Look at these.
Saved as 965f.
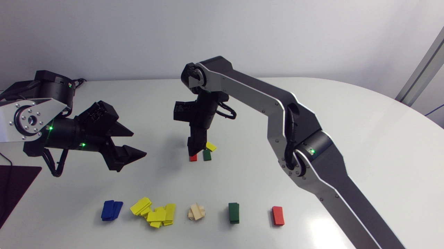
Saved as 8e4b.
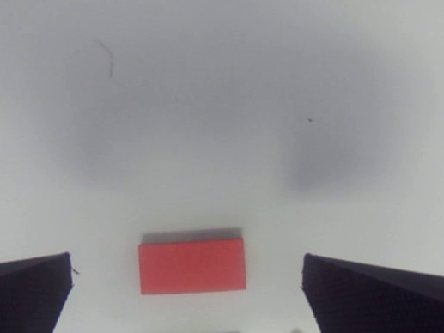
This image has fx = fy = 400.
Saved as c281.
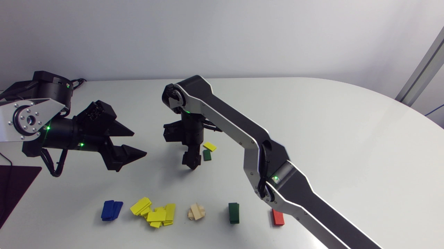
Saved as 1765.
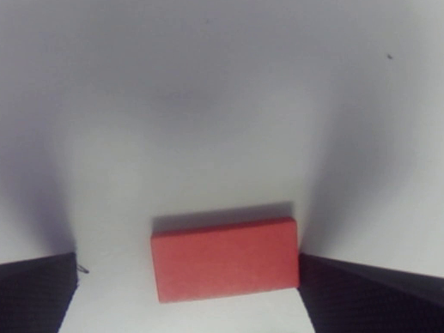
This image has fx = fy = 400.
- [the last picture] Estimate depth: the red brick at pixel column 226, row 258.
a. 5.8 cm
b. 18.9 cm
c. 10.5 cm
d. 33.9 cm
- c
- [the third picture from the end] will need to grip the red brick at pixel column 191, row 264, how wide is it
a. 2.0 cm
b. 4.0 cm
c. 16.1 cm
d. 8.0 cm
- a
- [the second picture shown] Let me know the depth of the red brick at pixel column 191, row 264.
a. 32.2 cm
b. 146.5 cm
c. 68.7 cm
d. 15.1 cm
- d
